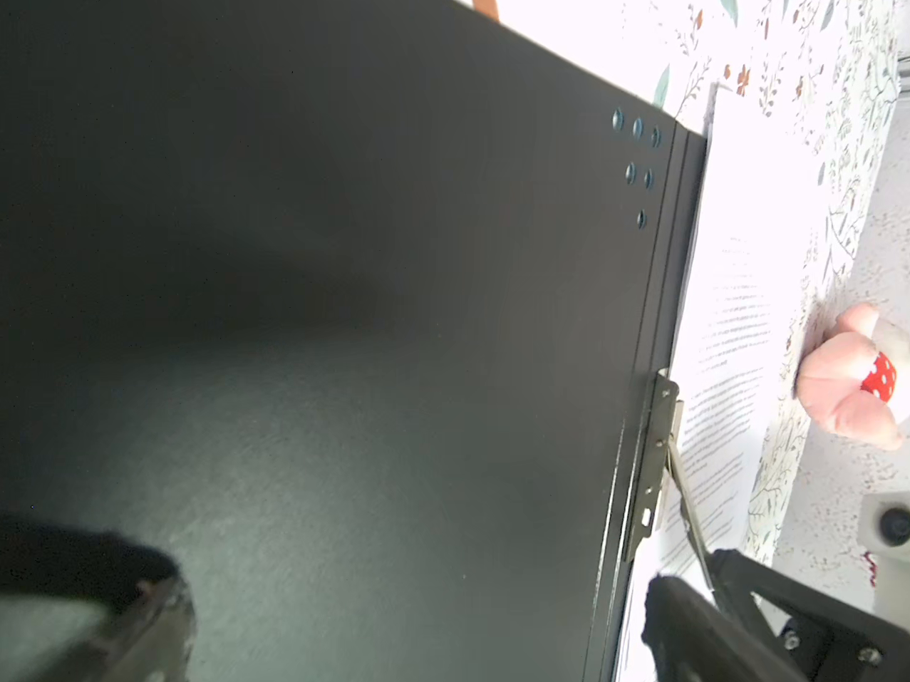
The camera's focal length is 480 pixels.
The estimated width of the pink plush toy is 0.10 m.
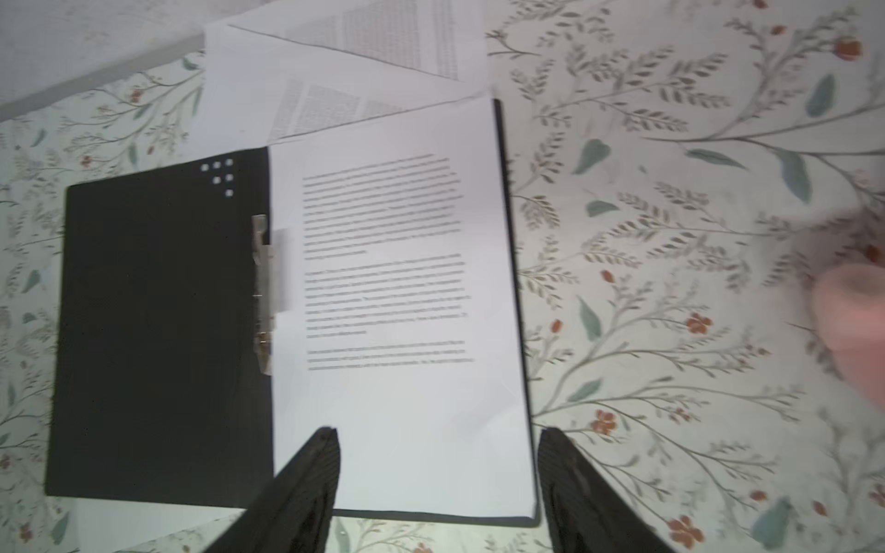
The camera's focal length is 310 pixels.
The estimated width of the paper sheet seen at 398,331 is 0.21 m.
